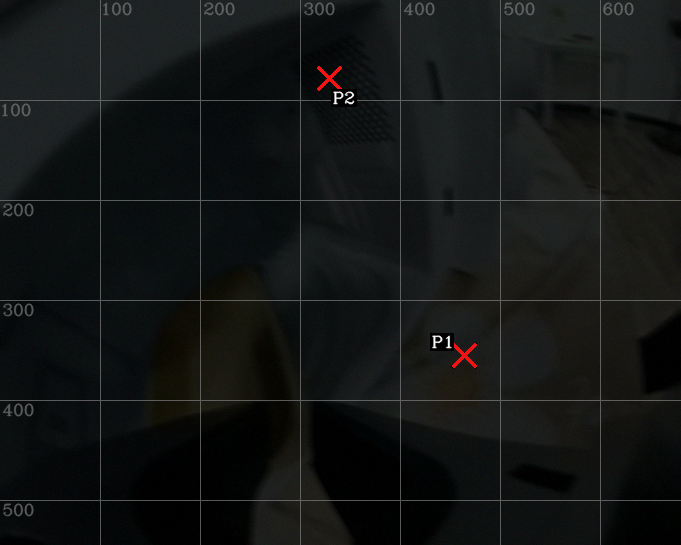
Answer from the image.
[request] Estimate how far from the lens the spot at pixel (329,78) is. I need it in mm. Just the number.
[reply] 110
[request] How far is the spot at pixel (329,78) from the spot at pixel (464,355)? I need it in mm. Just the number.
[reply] 225
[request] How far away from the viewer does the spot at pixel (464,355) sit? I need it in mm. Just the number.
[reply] 193
